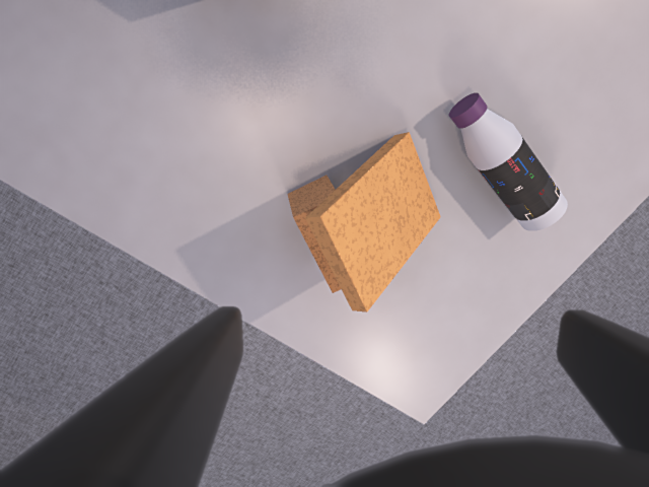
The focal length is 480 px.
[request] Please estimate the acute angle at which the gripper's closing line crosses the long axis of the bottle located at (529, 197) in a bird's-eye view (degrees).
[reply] 48 degrees.
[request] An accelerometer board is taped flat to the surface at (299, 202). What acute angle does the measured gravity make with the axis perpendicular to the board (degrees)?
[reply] 90 degrees.
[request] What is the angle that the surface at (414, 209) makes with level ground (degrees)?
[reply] 43 degrees.
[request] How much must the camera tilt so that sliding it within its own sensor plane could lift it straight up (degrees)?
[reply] 66 degrees.
